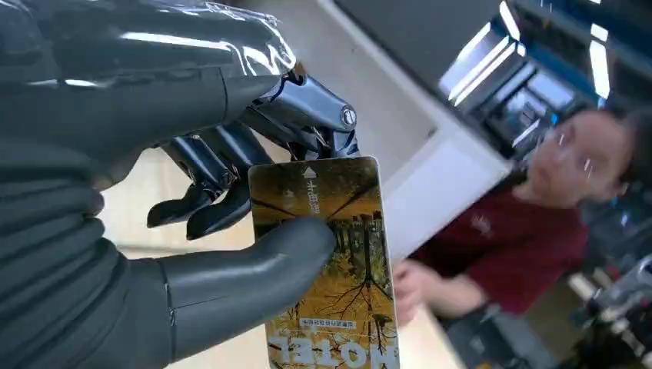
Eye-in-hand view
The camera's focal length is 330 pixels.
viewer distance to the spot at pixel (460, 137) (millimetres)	376
